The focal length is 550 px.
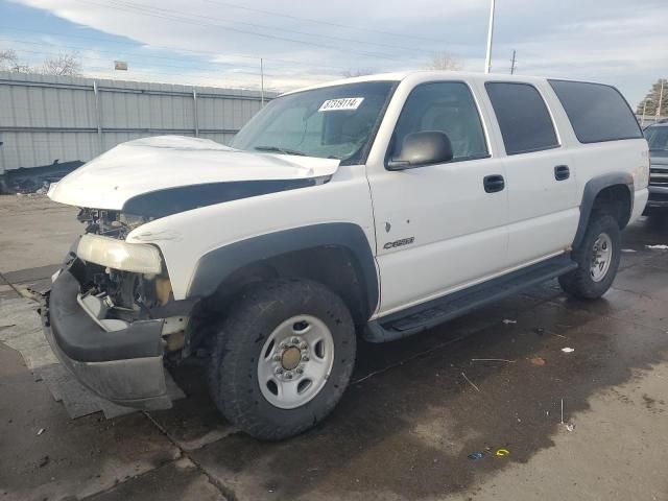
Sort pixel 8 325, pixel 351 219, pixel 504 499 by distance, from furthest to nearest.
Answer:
1. pixel 8 325
2. pixel 351 219
3. pixel 504 499

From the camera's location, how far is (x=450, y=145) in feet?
10.4

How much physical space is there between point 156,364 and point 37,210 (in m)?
10.7

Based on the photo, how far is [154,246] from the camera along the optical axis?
244cm

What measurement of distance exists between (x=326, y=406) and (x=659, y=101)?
8154 centimetres

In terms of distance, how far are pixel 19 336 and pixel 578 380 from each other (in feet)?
14.0

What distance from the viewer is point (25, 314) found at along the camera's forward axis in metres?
5.00

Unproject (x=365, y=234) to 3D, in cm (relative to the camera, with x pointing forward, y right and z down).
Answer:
(306, 18, -9)

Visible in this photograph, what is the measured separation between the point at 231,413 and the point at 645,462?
82.7 inches

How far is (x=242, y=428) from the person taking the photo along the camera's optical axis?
2.79 metres

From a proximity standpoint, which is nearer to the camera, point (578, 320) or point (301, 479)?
point (301, 479)

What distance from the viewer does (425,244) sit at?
342cm

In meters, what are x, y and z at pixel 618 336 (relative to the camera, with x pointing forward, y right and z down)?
(4.52, 2.34, 0.71)

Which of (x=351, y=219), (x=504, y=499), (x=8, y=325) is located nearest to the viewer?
(x=504, y=499)

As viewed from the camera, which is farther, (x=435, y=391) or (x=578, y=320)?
(x=578, y=320)

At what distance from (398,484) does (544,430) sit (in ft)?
3.29

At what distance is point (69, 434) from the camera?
3.04m

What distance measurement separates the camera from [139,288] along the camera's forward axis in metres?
2.60

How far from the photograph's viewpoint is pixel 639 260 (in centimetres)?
731

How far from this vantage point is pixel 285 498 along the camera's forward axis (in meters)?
2.52

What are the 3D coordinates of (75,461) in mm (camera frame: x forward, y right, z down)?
(2787, -1313, 1074)

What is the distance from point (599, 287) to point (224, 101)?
1549cm

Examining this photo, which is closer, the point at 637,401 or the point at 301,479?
the point at 301,479
